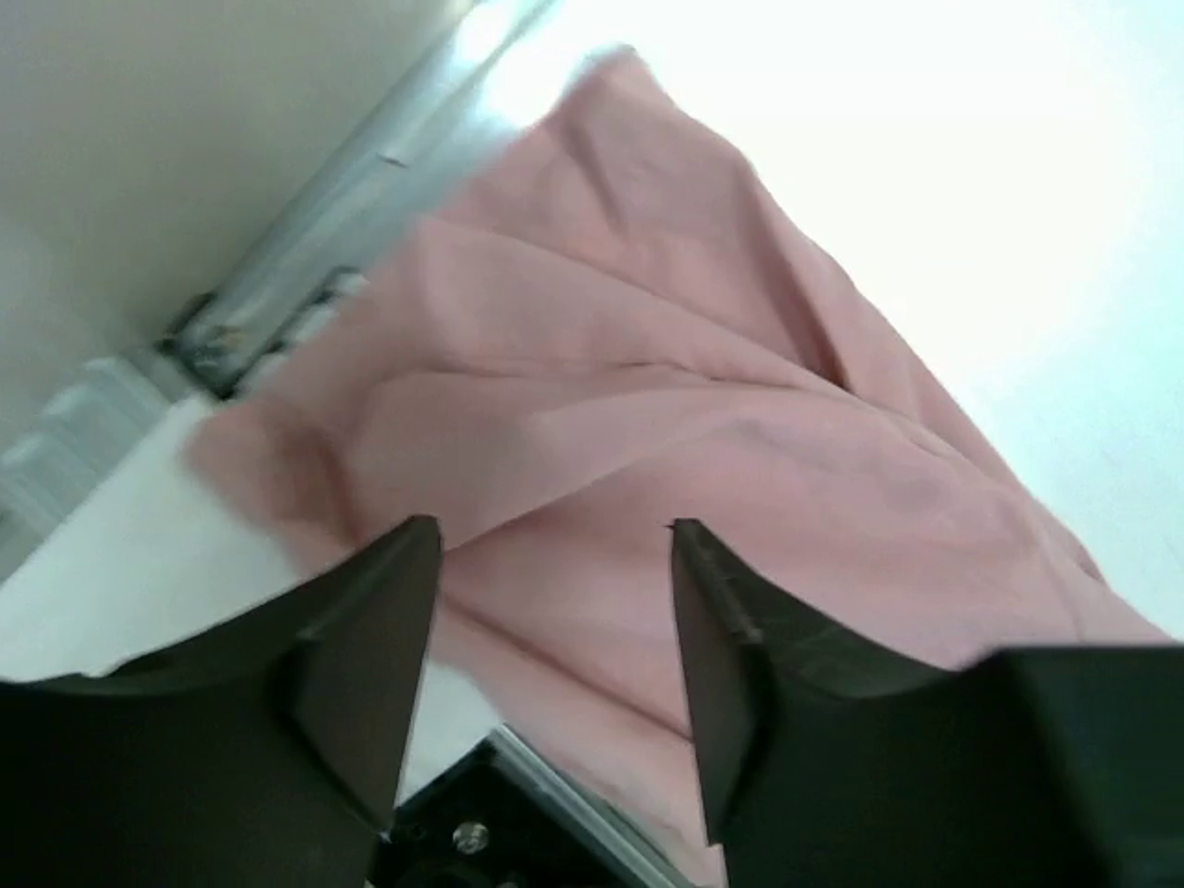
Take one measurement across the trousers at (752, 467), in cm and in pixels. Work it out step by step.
True span ≈ 21.8 cm
Endpoints: (491, 699), (899, 337)
Span in the image = √((899 − 491)² + (699 − 337)²) = 545 px
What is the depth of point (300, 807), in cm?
7.7
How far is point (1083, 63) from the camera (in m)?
0.24
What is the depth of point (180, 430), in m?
0.28
